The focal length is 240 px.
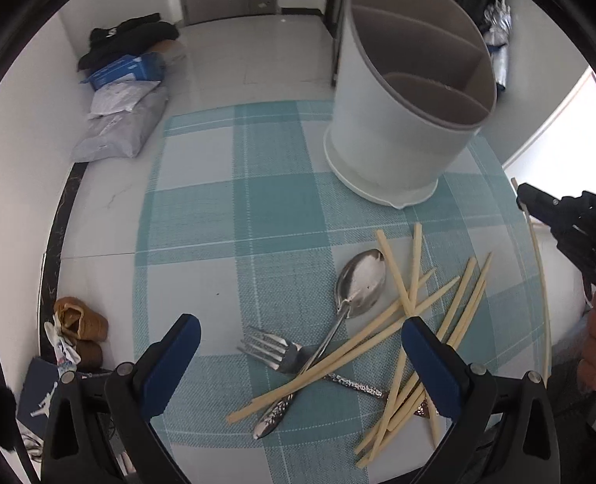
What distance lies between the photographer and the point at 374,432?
0.122 metres

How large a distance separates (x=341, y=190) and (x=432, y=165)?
0.268ft

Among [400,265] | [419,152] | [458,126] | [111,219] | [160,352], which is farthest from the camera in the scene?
[111,219]

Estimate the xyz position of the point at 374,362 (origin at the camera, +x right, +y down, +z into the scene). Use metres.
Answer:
(0.054, 0.085, 0.148)

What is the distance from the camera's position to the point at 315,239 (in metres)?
0.181

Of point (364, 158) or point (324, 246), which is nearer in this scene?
point (364, 158)

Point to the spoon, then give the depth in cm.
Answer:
[359,282], 16.4 cm

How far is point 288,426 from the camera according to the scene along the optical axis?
0.127 meters

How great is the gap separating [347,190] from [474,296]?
15.0 centimetres

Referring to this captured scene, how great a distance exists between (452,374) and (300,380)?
3.90 inches

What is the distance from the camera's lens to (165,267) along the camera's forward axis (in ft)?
0.534

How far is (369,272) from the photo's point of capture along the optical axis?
16.7cm

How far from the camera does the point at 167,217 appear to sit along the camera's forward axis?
0.178 metres

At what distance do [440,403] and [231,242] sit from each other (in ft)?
0.536

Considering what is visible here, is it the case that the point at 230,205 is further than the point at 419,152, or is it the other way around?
the point at 230,205

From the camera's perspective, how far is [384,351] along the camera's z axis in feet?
0.495

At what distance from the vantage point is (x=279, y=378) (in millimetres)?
141

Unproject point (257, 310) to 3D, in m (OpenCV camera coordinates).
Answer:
(-0.028, 0.047, 0.158)
